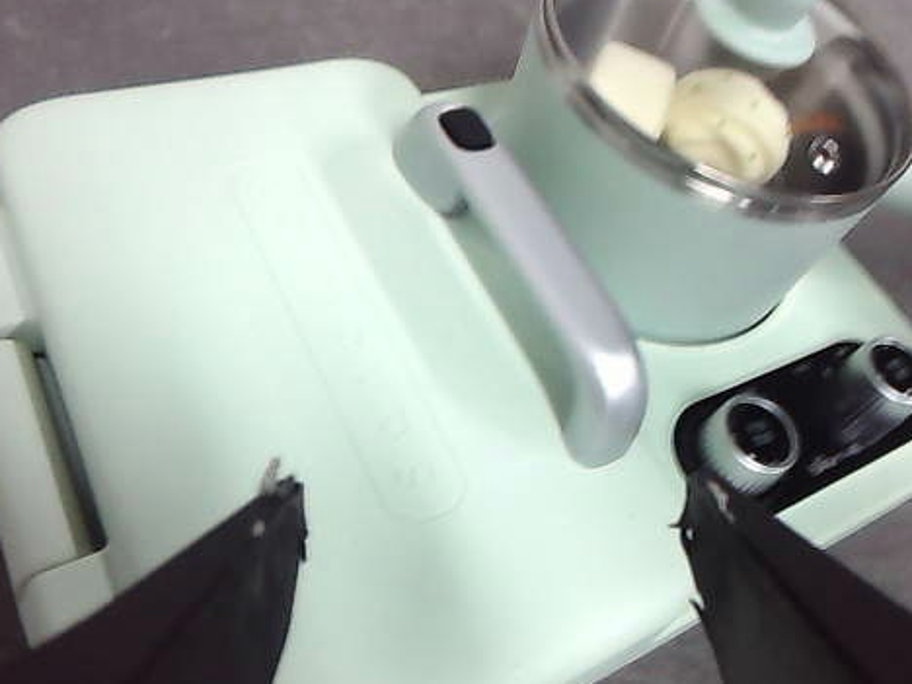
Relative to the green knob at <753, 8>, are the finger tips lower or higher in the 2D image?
Lower.
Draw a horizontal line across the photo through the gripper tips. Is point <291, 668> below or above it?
Below.
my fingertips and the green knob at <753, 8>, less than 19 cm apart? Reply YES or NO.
NO.
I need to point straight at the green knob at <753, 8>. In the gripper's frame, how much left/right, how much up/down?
Right by 9.2 cm, up by 5.4 cm.
